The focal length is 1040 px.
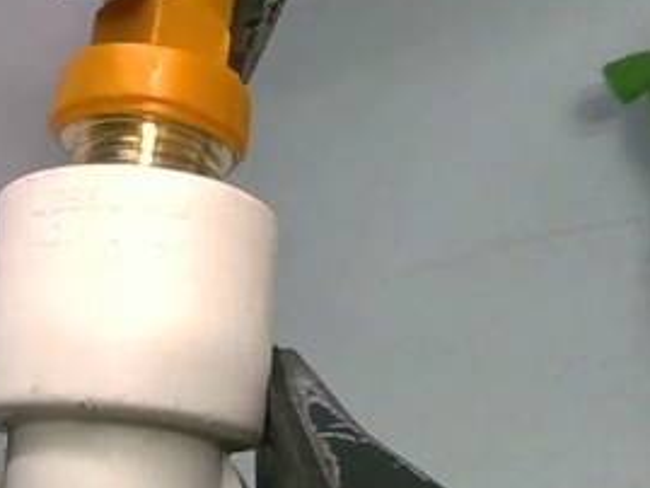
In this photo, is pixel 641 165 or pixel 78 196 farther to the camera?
pixel 641 165

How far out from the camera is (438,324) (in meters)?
0.520

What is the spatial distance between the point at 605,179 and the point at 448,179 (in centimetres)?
8.5

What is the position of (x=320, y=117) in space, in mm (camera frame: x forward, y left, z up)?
(630, 6, 76)

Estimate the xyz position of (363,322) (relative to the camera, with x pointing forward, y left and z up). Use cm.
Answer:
(55.2, -1.7, -4.1)

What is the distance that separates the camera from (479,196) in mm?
530

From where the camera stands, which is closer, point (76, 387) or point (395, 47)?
point (76, 387)

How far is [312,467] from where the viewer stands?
0.332 feet

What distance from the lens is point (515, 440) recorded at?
472mm

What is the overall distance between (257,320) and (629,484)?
0.344m

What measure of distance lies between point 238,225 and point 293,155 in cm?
51.3

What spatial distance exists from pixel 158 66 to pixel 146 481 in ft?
0.167

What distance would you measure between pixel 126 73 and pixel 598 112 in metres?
0.404

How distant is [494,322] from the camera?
1.641ft

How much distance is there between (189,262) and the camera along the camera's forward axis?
0.388 feet

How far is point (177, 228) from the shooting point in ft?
0.390

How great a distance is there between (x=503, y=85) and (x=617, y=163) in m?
0.082

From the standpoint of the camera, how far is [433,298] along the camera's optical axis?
52.7 centimetres

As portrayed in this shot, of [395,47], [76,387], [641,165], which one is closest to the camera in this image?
[76,387]

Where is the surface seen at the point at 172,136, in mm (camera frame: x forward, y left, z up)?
(129, 19, 13)

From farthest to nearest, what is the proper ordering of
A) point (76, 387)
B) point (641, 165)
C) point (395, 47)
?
point (395, 47)
point (641, 165)
point (76, 387)

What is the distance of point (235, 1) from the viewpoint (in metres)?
0.154
